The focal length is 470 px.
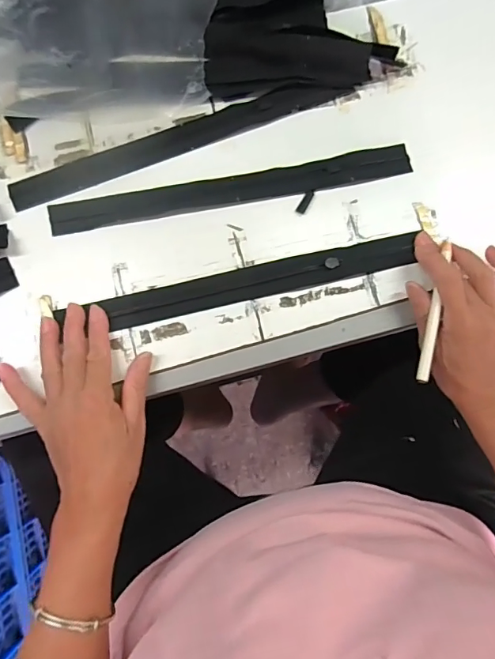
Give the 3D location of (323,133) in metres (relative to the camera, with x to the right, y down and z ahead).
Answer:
(0.076, -0.195, 0.459)

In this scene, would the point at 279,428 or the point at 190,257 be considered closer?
the point at 190,257

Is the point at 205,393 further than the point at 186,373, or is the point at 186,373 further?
the point at 205,393

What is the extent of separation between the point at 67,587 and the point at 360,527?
0.217 metres

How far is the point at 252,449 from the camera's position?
1131 millimetres

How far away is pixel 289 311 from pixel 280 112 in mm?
201

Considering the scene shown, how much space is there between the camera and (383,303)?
0.446 meters

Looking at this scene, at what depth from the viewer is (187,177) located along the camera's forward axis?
44.4 centimetres

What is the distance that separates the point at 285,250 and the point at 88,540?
0.947 feet

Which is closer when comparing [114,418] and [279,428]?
[114,418]

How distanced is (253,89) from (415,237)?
0.219 metres

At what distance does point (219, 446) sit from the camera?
3.700 feet

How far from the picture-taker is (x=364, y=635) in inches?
9.97

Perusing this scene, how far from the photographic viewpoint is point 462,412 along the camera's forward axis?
43.9cm

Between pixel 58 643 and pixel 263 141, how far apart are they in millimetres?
442

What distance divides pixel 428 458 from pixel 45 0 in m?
0.541

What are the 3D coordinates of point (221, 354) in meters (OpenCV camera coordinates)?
(-0.024, 0.022, 0.434)

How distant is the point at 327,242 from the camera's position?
446 millimetres

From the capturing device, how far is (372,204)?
0.457 m

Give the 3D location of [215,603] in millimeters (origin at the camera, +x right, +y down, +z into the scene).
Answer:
(-20, 171, 312)

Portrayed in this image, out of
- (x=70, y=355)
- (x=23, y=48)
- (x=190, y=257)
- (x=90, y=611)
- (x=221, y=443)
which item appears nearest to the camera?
(x=23, y=48)

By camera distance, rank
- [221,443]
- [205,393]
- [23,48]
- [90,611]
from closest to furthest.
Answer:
[23,48] < [90,611] < [205,393] < [221,443]

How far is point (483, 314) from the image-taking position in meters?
0.406
